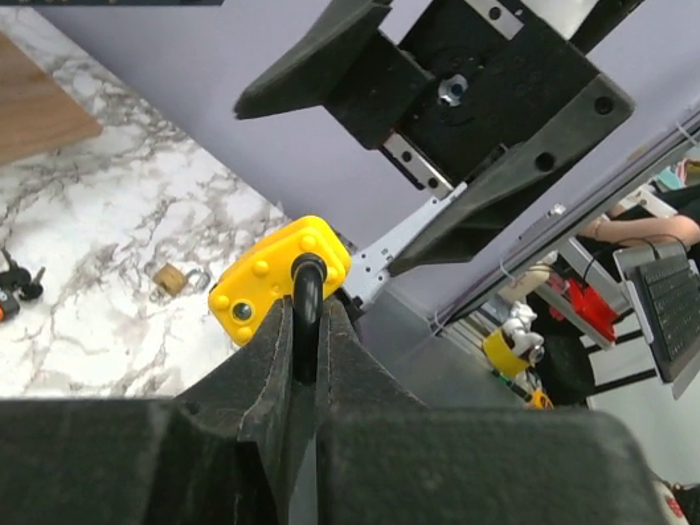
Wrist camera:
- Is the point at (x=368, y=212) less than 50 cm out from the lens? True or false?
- False
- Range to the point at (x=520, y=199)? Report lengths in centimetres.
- 23.5 cm
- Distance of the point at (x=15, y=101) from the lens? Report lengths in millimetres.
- 668 mm
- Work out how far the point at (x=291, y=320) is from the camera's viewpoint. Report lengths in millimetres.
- 126 mm
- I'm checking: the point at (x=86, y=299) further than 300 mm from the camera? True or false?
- True
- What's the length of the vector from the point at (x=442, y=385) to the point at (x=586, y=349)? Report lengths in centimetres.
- 120.8 cm
